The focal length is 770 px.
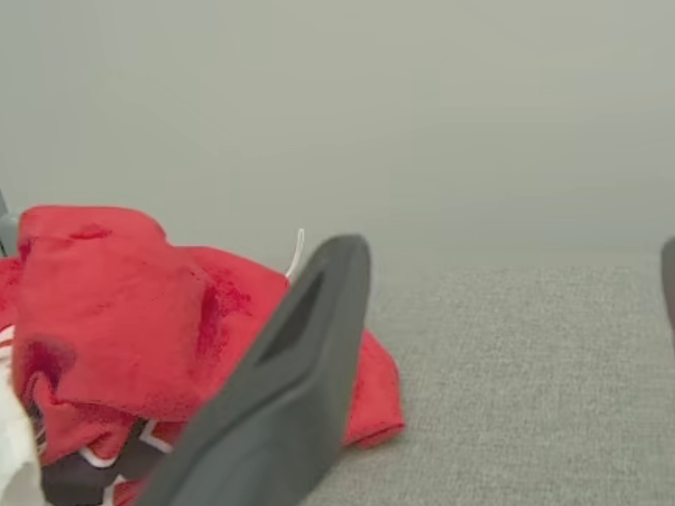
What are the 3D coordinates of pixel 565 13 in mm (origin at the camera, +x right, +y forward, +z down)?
(193, 627, -208)

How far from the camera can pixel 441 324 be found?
1.269ft

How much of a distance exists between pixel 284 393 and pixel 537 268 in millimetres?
361

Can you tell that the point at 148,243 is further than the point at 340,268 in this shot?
Yes

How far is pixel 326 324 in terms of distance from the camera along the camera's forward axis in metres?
0.090

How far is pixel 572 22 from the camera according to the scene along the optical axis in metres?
0.629

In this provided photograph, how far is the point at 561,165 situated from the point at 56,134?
1.777ft

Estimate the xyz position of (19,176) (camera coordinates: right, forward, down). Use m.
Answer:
(-0.343, 0.953, -0.086)

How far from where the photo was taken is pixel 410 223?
31.18 inches

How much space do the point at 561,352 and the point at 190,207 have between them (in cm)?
60.7

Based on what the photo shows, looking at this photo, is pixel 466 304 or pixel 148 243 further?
pixel 466 304

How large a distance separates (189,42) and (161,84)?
0.060 m

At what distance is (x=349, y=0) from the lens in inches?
27.50

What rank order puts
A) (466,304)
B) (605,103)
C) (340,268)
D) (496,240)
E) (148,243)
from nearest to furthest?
(340,268) < (148,243) < (466,304) < (605,103) < (496,240)

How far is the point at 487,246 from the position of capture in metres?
0.765

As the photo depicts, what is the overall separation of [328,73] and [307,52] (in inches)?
1.07

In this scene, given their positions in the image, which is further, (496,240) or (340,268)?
(496,240)

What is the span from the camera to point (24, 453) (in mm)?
253

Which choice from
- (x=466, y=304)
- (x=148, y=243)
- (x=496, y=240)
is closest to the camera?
(x=148, y=243)

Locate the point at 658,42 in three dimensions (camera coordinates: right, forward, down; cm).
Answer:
(27.2, 60.7, -18.1)

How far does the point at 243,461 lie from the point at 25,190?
0.939 metres

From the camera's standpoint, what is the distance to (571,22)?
0.629 metres

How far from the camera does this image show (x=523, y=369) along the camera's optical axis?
33.6 cm
